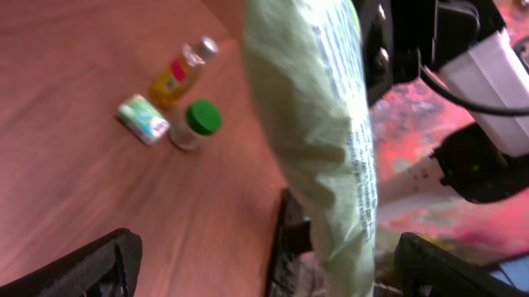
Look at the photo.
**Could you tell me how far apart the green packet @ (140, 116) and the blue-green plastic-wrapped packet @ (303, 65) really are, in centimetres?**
Roughly 41.7 centimetres in a straight line.

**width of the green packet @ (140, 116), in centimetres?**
Something like 5.3 centimetres.

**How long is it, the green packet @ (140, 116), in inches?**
Looks like 3.0 inches.

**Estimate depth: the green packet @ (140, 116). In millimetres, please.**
It's roughly 437 millimetres from the lens.

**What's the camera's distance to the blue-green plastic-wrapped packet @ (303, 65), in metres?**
Its depth is about 0.081 metres.

